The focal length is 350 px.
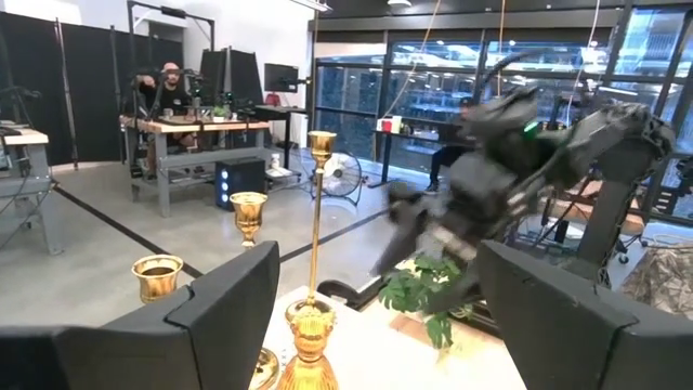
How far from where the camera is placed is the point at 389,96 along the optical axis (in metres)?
5.057

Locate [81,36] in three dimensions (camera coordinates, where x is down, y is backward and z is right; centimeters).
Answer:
(-185.7, -397.1, -305.7)

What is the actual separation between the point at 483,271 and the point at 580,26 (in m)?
4.958

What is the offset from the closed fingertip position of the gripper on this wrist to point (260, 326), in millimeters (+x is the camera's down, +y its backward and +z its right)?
(14, 19, -33)

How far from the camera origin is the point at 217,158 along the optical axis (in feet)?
11.987

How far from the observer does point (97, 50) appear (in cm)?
410.9

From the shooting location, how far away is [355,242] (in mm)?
3198

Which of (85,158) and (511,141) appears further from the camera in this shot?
(85,158)

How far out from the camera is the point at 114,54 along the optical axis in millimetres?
4186

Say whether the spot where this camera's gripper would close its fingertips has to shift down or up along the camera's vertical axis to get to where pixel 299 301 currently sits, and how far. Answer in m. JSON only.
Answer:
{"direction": "down", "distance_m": 0.124}

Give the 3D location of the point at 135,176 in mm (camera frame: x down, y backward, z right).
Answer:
(-237, -3677, -2247)

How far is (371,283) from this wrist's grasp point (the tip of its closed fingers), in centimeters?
69.8

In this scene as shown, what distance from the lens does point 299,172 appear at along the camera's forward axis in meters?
4.718

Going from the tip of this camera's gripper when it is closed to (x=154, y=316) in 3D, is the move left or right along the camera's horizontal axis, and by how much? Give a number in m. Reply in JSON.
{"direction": "left", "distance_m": 0.045}

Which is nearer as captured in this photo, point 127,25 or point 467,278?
point 467,278

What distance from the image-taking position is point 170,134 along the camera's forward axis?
11.494 ft

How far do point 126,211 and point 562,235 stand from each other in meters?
4.014

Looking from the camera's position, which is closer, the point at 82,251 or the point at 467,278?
the point at 467,278

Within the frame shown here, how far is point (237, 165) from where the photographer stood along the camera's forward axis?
362.4 cm

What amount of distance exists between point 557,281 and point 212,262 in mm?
2790

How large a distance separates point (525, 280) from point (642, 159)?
0.593m

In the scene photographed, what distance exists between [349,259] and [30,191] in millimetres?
2233

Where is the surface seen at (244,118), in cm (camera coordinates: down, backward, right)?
(-85.1, -373.3, -111.3)

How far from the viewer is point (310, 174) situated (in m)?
4.880

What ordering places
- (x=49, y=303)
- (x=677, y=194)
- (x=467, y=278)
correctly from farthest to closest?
(x=677, y=194) → (x=49, y=303) → (x=467, y=278)

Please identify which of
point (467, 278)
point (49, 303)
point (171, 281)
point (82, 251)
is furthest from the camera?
point (82, 251)

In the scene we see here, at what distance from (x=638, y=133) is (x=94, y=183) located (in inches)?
191.70
